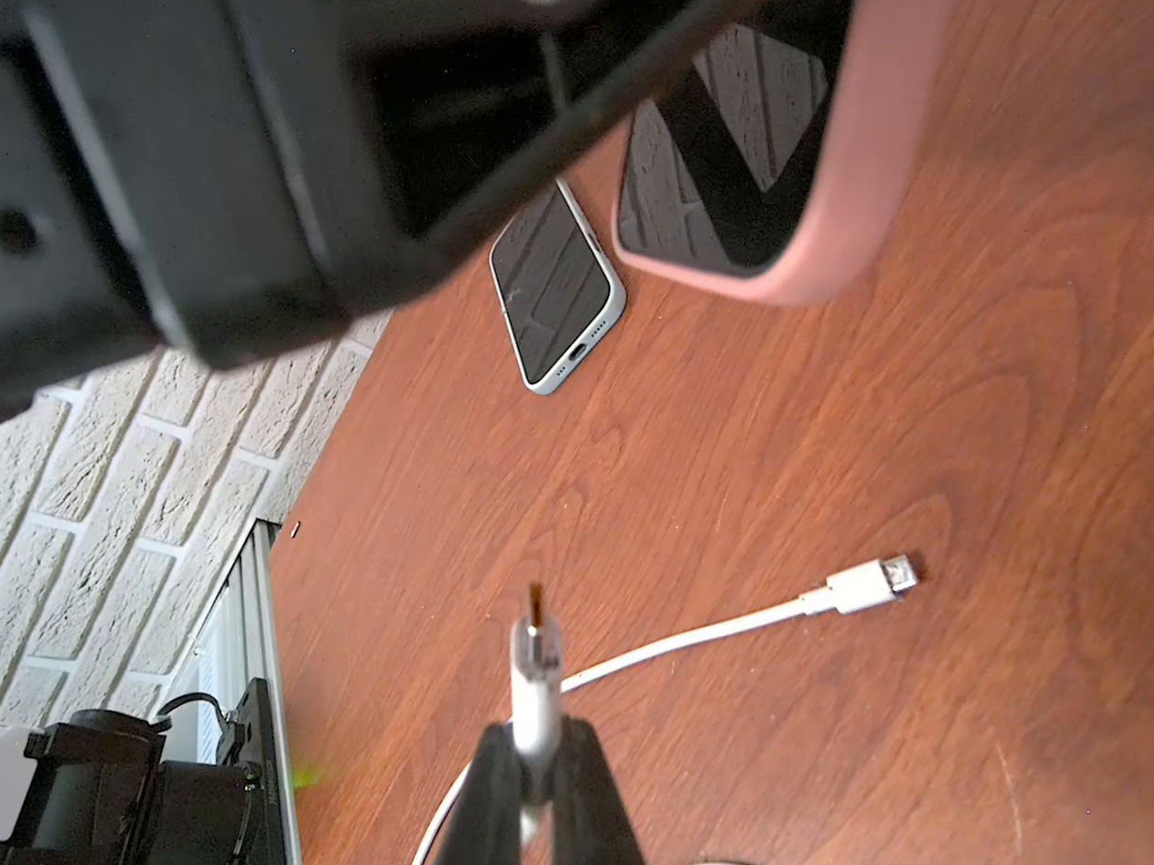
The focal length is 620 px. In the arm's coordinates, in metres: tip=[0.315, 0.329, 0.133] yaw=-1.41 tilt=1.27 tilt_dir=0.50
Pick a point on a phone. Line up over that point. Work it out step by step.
Phone: pixel (558, 283)
Going straight down, the gripper lands at: (887, 827)
Error right in the picture ≈ -0.099 m
Error up in the picture ≈ 0.257 m
Picture right, in the arm's axes = (cos(yaw), sin(yaw)) = (cos(-1.41), sin(-1.41)) = (0.160, -0.987)
Picture up, in the arm's axes = (-sin(yaw), cos(yaw)) = (0.987, 0.160)
Move = error right * picture right + error up * picture up = -0.099 * (0.160, -0.987) + 0.257 * (0.987, 0.160) = (0.238, 0.139) m
Goal = tip + move = (0.315, 0.329) + (0.238, 0.139) = (0.553, 0.468) m
Distance to move = sqrt(0.238^2 + 0.139^2) = 0.276 m
Lined up before moving (within 0.02 m)? 0.276 >= 0.02, so no
